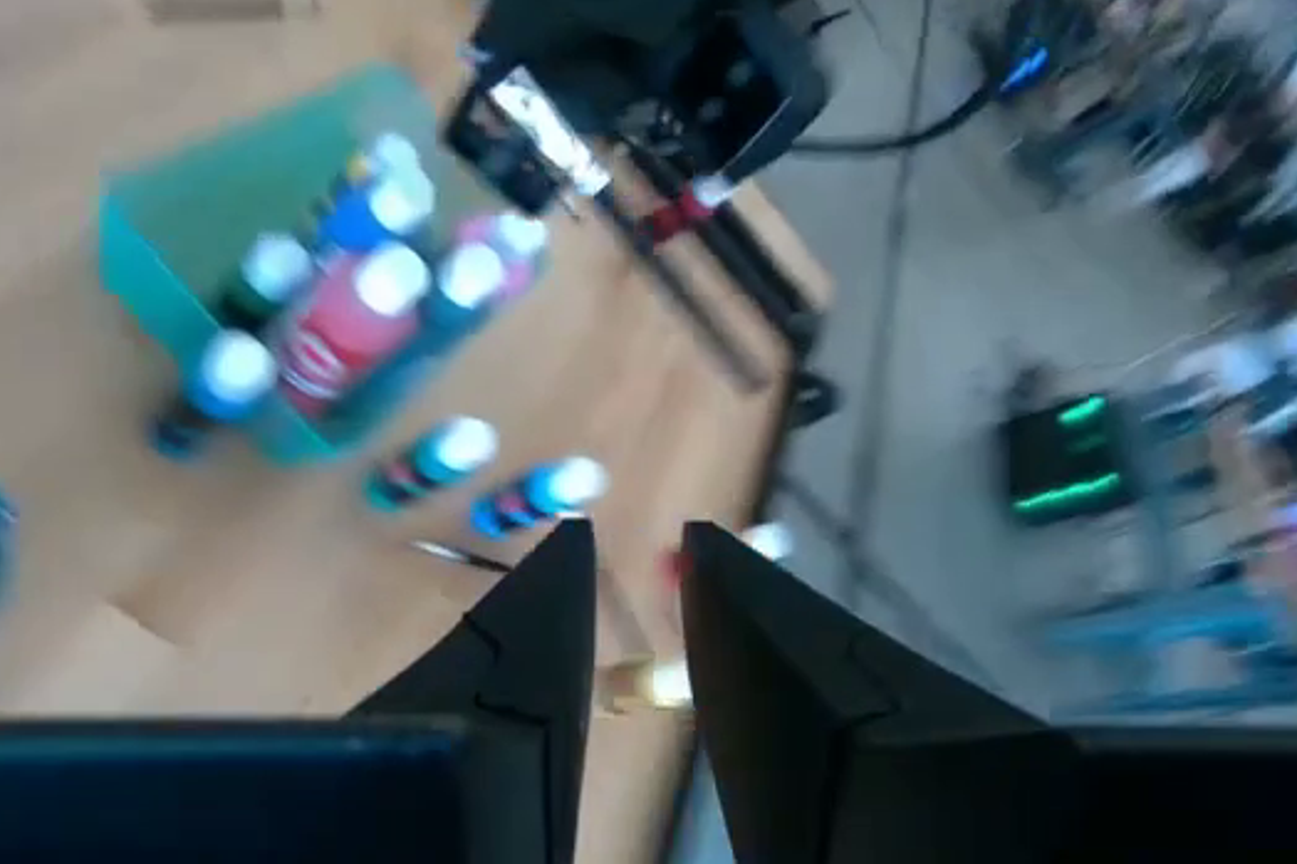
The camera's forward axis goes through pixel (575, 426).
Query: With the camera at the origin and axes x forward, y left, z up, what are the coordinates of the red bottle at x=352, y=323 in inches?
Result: 15.2, 4.1, 1.8
